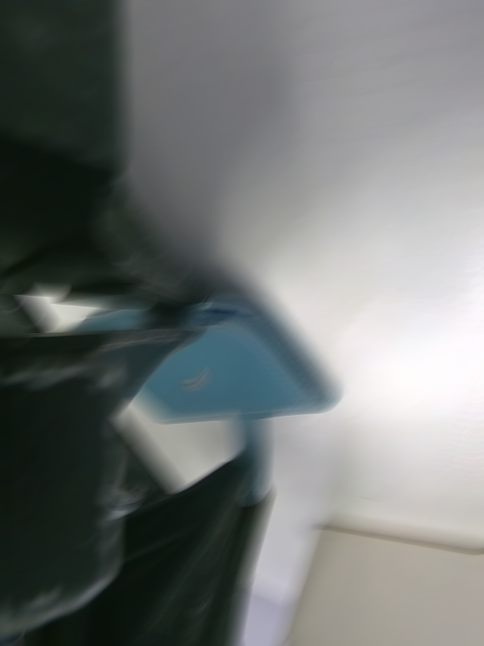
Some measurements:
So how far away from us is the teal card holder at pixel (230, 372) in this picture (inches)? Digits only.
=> 6.6
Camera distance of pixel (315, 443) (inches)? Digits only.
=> 8.1
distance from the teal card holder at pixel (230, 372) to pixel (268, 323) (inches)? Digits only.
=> 1.3
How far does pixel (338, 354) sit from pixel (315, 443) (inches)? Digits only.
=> 3.0
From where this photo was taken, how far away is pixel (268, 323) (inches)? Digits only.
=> 5.8
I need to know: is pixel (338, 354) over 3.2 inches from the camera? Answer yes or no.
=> Yes
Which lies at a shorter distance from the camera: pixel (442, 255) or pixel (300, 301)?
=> pixel (442, 255)
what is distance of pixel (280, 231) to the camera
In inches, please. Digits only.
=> 4.6
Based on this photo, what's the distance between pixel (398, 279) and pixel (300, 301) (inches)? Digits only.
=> 1.3
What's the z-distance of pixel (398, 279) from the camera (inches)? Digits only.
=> 4.4
